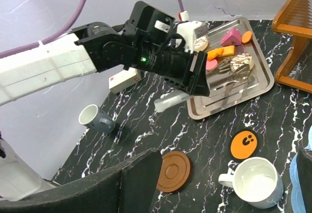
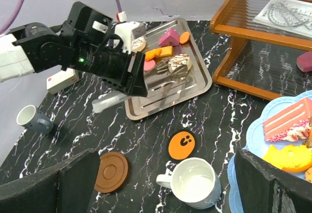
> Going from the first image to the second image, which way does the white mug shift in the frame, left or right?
Left
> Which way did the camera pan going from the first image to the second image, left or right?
Right
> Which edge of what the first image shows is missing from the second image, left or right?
Left
